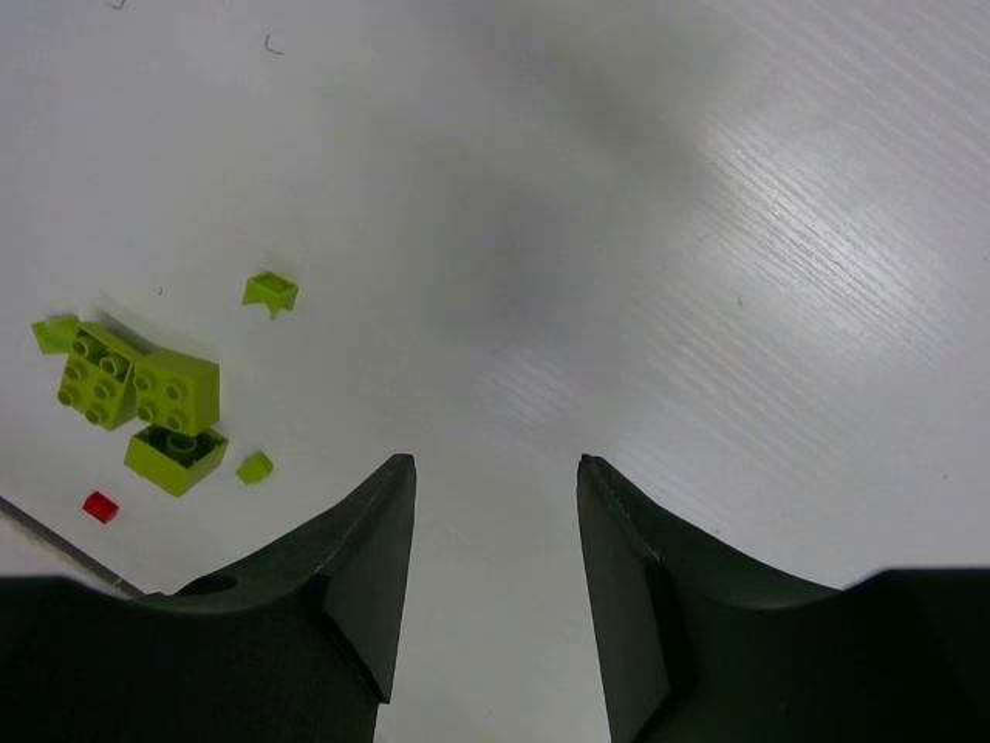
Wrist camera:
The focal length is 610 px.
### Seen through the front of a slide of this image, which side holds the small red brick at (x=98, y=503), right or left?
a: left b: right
a

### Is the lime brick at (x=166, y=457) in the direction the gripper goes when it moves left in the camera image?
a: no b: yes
b

